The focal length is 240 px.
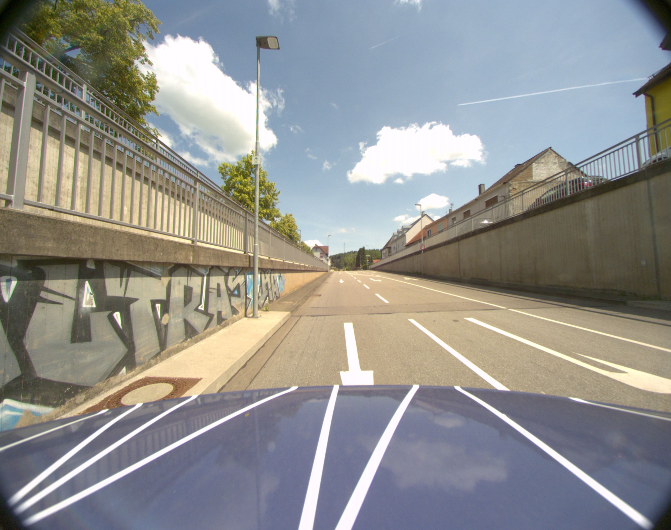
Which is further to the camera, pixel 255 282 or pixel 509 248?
pixel 509 248

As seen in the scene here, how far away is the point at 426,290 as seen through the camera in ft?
46.9

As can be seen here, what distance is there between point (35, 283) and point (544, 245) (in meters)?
15.8

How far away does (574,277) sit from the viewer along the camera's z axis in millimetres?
9966

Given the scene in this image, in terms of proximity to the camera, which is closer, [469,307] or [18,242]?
[18,242]

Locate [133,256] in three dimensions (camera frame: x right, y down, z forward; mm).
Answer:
(-2528, -142, 2928)

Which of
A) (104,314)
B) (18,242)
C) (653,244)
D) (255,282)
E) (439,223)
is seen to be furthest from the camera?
(439,223)

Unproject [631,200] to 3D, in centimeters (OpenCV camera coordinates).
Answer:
(999, -227, 799)

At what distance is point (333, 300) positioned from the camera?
457 inches

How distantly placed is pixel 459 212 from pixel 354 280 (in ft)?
67.1

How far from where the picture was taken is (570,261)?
33.3 feet

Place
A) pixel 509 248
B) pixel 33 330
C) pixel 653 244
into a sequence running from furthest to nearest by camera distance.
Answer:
1. pixel 509 248
2. pixel 653 244
3. pixel 33 330

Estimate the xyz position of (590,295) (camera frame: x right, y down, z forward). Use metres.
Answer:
(10.05, 1.12, 9.33)

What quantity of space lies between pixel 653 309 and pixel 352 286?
14.4 metres

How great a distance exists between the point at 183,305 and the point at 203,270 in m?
0.74

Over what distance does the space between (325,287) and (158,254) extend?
15250 millimetres

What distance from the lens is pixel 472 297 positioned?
11.1 meters

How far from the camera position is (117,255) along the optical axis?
107 inches

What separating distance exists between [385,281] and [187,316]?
1906 centimetres

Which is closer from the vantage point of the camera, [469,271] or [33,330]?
[33,330]

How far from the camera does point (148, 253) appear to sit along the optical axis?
3.15 metres

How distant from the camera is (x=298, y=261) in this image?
51.7 ft

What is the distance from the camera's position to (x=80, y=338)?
2.42 meters
